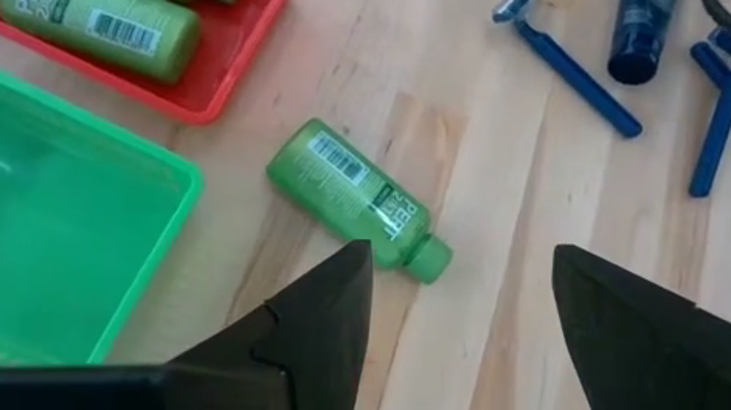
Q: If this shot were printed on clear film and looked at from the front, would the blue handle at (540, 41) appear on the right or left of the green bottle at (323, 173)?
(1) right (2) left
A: (1)
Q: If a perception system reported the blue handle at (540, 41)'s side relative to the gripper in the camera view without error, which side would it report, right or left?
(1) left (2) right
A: (2)
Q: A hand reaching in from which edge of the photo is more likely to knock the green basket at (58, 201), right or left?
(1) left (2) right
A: (1)
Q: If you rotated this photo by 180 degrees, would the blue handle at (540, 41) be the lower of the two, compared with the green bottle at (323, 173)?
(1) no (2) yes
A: (2)
